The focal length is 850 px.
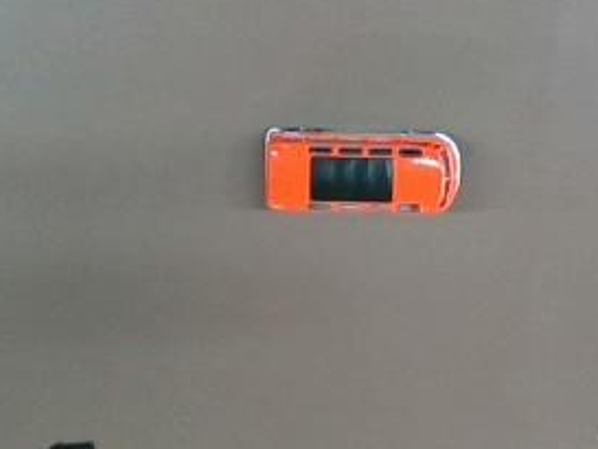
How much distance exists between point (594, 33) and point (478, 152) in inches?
4.25

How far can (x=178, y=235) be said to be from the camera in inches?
22.90

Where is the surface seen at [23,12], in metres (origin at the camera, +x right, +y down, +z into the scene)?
(-0.173, -0.135, 0.550)

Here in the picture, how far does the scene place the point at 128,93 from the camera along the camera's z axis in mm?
558

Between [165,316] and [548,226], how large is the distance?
265 millimetres

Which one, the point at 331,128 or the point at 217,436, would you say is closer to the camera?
the point at 331,128

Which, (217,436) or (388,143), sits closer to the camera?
(388,143)

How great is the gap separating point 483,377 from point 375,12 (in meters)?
0.260

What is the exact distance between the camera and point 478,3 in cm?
52.5

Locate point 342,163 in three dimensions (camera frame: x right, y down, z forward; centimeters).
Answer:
(2.7, -3.8, 51.2)

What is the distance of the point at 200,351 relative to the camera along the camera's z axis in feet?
1.972

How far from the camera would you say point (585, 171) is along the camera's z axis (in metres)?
0.546

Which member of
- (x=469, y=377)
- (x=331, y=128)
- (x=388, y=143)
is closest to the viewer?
(x=388, y=143)

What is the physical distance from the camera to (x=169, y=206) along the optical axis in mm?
577

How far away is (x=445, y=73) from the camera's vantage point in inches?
21.22

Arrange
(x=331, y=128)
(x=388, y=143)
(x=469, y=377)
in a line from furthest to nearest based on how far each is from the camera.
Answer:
(x=469, y=377), (x=331, y=128), (x=388, y=143)

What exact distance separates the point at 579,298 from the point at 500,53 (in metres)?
0.177

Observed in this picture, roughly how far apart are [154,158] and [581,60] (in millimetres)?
286

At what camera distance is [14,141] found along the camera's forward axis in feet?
1.876

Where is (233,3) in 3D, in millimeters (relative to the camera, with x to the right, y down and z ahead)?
(-41, -141, 538)

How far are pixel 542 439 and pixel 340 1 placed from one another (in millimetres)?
333

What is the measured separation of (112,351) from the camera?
60.5 cm

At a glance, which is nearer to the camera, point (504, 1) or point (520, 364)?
point (504, 1)
